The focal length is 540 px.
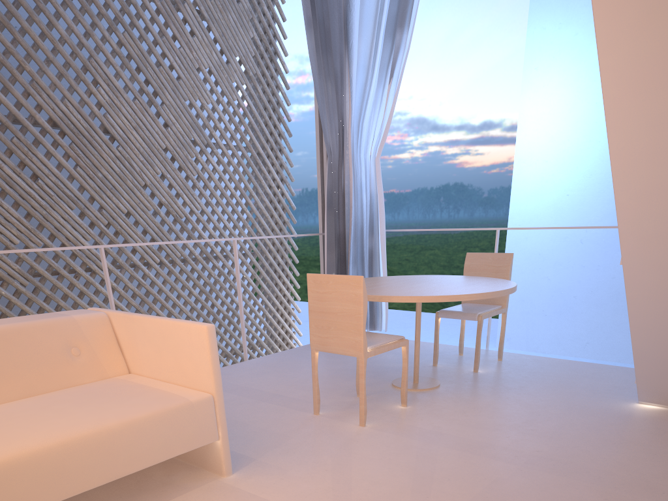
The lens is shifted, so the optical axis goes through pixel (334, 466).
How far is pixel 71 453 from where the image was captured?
3.12ft

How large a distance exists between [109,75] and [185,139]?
0.61m

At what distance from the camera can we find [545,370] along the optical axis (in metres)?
2.03

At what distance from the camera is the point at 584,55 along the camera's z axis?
6675 millimetres

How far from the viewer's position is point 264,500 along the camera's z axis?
45.0 inches

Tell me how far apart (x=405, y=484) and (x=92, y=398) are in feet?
2.26

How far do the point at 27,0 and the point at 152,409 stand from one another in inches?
178

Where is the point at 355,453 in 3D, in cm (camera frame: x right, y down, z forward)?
(6, -3, 136)

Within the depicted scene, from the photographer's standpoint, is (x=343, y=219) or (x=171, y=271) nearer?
(x=343, y=219)

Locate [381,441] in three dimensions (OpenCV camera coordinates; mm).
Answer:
(128, -67, 1430)

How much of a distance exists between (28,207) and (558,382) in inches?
115

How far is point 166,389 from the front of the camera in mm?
1191

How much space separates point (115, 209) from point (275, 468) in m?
2.92

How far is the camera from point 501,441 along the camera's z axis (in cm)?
141

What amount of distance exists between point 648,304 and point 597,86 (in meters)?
7.49

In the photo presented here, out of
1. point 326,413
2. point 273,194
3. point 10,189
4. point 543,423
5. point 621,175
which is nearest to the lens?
point 621,175

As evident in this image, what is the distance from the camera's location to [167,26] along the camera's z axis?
3.48m

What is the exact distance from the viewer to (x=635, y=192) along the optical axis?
0.93 m

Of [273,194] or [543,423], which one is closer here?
[543,423]

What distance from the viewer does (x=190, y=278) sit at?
4012 millimetres

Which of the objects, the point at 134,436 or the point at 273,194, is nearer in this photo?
the point at 134,436

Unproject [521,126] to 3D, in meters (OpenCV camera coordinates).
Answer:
(2.58, -4.68, 7.38)

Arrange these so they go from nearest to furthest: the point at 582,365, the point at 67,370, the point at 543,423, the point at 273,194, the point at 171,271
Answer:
the point at 67,370 < the point at 543,423 < the point at 582,365 < the point at 171,271 < the point at 273,194
